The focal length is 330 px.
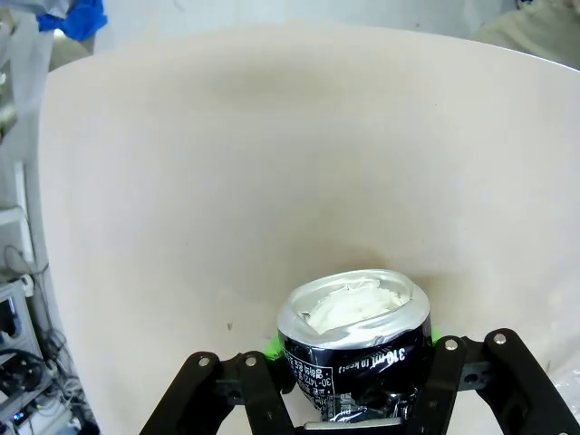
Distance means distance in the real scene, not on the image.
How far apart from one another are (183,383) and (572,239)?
0.195 meters

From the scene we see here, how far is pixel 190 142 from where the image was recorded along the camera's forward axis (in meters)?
0.151

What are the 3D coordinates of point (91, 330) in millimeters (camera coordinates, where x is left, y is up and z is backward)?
(133, -72, -184)

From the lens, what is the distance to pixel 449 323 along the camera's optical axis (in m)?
0.149

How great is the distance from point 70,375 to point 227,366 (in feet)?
5.391

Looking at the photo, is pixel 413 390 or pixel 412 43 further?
pixel 412 43

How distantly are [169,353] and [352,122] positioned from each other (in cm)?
16.2

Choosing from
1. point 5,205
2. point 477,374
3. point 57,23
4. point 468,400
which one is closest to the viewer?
point 477,374

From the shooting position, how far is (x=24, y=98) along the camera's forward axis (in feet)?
3.565

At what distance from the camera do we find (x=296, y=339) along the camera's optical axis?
10.2 centimetres

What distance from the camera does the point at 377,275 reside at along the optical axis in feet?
0.393

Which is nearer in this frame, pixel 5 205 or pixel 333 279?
pixel 333 279

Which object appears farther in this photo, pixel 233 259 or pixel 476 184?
pixel 233 259

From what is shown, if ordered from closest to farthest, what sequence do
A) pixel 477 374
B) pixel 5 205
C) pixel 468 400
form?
pixel 477 374, pixel 468 400, pixel 5 205

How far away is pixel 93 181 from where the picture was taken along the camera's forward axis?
0.162m

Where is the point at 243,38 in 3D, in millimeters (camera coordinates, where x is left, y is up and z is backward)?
(22, 87, -137)

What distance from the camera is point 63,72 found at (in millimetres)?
153

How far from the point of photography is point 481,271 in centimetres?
14.2

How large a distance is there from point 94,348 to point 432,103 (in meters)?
0.249

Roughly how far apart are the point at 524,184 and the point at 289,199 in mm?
116

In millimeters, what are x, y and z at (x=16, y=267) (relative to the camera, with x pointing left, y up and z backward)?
(1360, -226, -1218)

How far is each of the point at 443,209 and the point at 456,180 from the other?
0.015m

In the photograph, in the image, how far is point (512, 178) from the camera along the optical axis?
13.2cm
